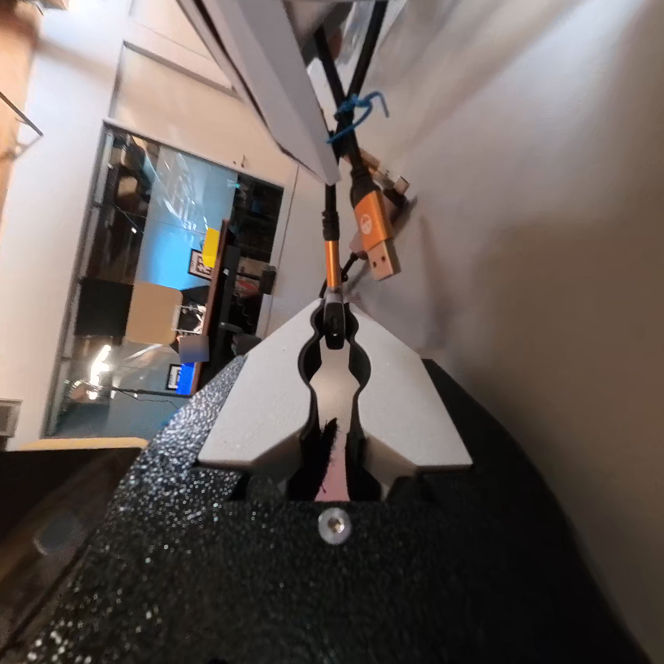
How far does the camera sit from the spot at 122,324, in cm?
It's about 151.8 cm away.
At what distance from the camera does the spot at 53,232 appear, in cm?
It's 308.4 cm away.
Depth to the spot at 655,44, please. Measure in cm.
The depth is 7.1 cm.
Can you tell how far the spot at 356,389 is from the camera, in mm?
Roughly 181 mm from the viewpoint.
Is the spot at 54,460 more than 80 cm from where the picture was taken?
no
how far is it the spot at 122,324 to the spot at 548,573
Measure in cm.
It comes to 188.5 cm.
